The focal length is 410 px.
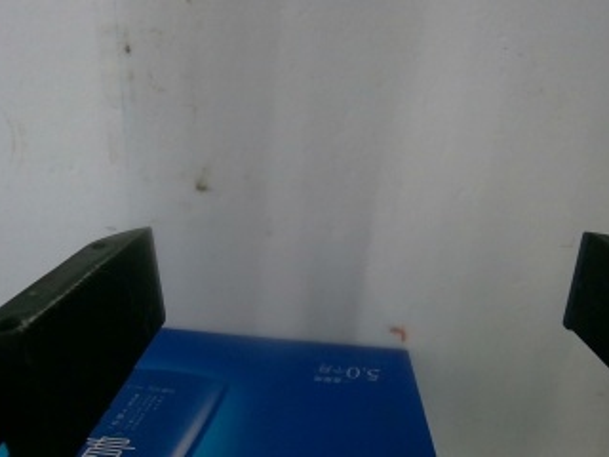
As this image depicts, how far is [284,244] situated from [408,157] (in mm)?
80

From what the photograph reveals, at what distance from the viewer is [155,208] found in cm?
22.8

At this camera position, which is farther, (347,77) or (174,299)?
(174,299)

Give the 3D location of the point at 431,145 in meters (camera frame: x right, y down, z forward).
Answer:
(0.064, -0.042, 0.207)

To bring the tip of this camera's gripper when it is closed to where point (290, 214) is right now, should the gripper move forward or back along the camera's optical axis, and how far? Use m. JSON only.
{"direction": "forward", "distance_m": 0.109}

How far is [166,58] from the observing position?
0.680 ft

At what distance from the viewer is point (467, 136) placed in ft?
0.671

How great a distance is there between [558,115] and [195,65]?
18.2 centimetres

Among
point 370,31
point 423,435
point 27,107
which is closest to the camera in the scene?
point 423,435

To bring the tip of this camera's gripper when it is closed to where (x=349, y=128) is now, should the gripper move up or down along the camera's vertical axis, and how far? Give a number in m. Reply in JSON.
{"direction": "up", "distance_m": 0.058}

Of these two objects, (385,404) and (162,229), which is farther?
(162,229)

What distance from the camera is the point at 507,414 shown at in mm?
244

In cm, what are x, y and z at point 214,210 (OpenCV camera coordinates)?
(-4.8, -1.0, 22.5)

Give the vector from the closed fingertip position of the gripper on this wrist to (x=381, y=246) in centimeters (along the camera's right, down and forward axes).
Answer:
(2.8, 0.2, 11.0)

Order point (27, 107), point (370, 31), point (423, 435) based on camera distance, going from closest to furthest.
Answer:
point (423, 435)
point (370, 31)
point (27, 107)

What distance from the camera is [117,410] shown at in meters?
0.178

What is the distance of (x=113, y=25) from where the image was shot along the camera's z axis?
0.674ft

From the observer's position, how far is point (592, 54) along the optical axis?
0.623 feet

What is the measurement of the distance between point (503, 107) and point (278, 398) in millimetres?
177

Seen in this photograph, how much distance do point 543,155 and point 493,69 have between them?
0.050 m

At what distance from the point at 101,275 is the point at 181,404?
0.131 metres

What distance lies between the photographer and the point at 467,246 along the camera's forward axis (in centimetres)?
21.9

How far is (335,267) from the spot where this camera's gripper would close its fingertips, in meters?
0.116

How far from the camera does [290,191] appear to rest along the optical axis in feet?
0.719

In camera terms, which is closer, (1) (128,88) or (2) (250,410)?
(2) (250,410)

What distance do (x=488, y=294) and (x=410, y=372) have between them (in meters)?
0.062

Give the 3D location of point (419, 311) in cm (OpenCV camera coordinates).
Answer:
(6.5, 4.7, 23.1)
